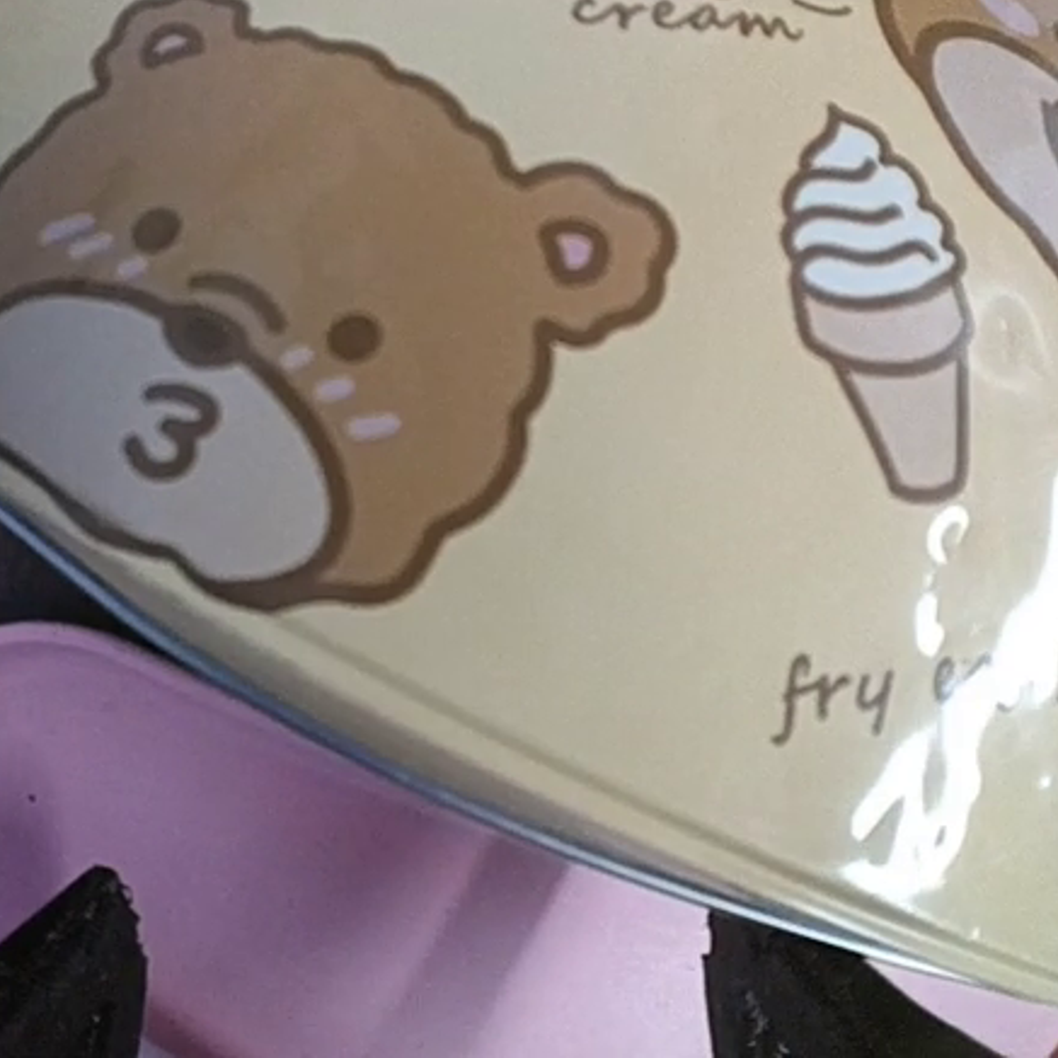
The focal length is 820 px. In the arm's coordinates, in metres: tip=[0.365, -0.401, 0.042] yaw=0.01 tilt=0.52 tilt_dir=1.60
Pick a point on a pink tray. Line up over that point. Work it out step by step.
Pink tray: pixel (328, 918)
Going straight down, the gripper lands at: (426, 861)
Gap right in the picture: about -0.015 m
Gap up in the picture: about -0.011 m
Picture right, in the arm's axes = (cos(yaw), sin(yaw)) = (cos(0.01), sin(0.01)) = (1.000, 0.010)
Picture up, in the arm's axes = (-sin(yaw), cos(yaw)) = (-0.010, 1.000)
Move = gap right * picture right + gap up * picture up = -0.015 * (1.000, 0.010) + (-0.011) * (-0.010, 1.000) = (-0.015, -0.011) m
Target = tip + move = (0.365, -0.401) + (-0.015, -0.011) = (0.350, -0.412) m
Length of the move = sqrt((-0.015)^2 + (-0.011)^2) = 0.019 m
Lined up already (within 0.02 m)? 0.019 < 0.02, so yes
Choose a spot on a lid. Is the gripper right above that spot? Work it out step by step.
Lid: pixel (584, 337)
Going straight down, the gripper lands at: (426, 861)
Gap right in the picture: about 0.014 m
Gap up in the picture: about 0.063 m
Picture right, in the arm's axes = (cos(yaw), sin(yaw)) = (cos(0.01), sin(0.01)) = (1.000, 0.010)
Picture up, in the arm's axes = (-sin(yaw), cos(yaw)) = (-0.010, 1.000)
Move = gap right * picture right + gap up * picture up = 0.014 * (1.000, 0.010) + 0.063 * (-0.010, 1.000) = (0.013, 0.063) m
Target = tip + move = (0.365, -0.401) + (0.013, 0.063) = (0.378, -0.338) m
Length of the move = sqrt(0.013^2 + 0.063^2) = 0.064 m
Lined up (within 0.02 m)? 0.064 >= 0.02, so no
